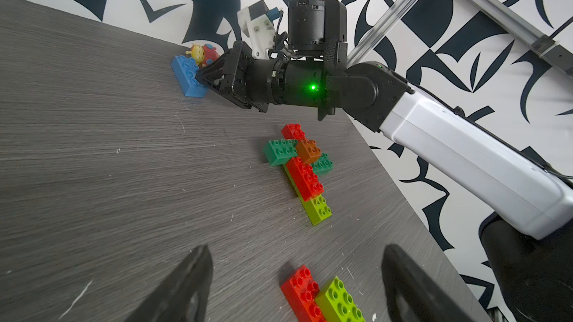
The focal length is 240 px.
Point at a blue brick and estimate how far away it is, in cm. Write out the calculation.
Location: (184, 65)
Opposite edges: (179, 55), (198, 97)
Size in pixels = sqrt((198 - 179)^2 + (97 - 55)^2) = 46 px
Real size: about 7.2 cm
Distance from the camera = focal length * real size / size in pixels = 240 * 7.2 / 46 = 37.6 cm
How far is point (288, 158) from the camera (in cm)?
38.1
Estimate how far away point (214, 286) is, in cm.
23.2
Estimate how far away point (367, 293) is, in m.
0.360
